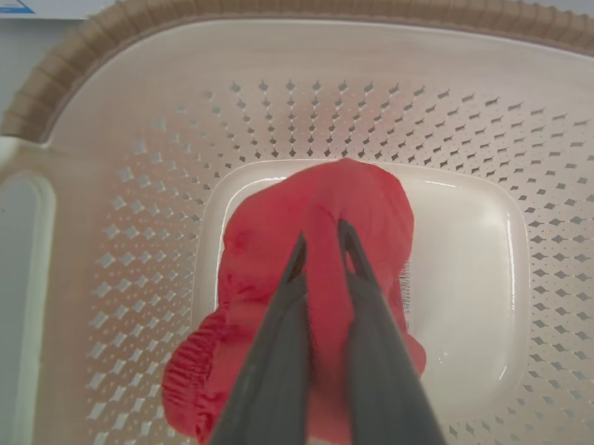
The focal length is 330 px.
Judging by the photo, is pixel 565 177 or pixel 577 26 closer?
pixel 577 26

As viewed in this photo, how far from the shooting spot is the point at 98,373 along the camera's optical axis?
0.513ft

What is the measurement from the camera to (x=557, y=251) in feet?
0.750

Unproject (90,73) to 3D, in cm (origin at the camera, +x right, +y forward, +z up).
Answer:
(-7.2, 12.2, 5.2)

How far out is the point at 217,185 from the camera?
0.240 m

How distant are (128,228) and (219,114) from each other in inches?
2.96

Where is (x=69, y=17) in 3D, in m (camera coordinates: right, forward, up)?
(-0.181, 0.275, 0.164)

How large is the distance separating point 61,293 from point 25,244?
0.210m

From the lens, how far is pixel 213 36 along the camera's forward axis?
138 millimetres

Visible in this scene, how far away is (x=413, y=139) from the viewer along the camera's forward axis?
225 mm

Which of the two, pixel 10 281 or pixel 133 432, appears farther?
pixel 10 281

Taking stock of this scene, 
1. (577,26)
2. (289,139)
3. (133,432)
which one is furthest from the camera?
(289,139)

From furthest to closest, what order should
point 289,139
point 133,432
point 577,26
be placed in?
point 289,139 > point 133,432 > point 577,26

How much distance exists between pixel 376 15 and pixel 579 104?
118 millimetres

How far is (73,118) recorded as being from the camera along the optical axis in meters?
0.124

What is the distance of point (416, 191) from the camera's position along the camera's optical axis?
0.264 meters

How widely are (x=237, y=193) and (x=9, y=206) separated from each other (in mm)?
196

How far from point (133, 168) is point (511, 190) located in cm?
25.9

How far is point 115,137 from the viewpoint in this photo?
0.144m

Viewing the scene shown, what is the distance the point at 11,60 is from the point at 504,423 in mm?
489

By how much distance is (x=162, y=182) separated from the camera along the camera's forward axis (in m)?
0.185

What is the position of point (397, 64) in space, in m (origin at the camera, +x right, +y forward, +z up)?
(0.049, 0.156, 0.077)
